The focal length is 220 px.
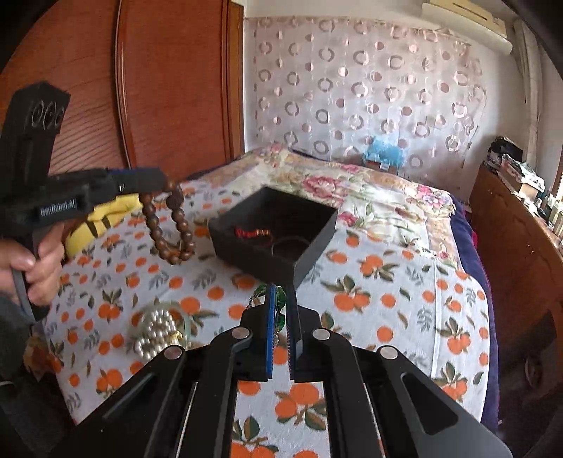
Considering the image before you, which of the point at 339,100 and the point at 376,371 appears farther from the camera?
the point at 339,100

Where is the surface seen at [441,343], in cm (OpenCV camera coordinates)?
(19.4, 12.7, 18.4)

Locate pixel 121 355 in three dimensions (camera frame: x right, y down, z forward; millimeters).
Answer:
(-185, 137, 174)

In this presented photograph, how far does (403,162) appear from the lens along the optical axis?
1.658 meters

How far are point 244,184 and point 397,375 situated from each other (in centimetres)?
107.9

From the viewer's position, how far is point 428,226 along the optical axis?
0.855 m

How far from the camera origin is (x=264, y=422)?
0.141m

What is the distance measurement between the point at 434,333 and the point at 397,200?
0.996 metres

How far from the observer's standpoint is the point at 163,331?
0.635ft

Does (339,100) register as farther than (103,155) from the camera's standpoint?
Yes

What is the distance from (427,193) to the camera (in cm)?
109.1

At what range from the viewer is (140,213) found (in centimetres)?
39.7

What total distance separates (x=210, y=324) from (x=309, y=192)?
917 millimetres

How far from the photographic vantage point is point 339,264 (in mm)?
291

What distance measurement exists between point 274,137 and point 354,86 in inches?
39.38

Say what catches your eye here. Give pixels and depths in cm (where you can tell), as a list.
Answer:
- pearl necklace (158, 331)
- red bracelet (252, 233)
- dark ring (290, 245)
- black open box (278, 233): 33.3 cm
- green pendant necklace (280, 299)
- brown wooden bead bracelet (169, 229)

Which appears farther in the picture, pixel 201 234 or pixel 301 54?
pixel 301 54

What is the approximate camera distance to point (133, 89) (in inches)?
23.61
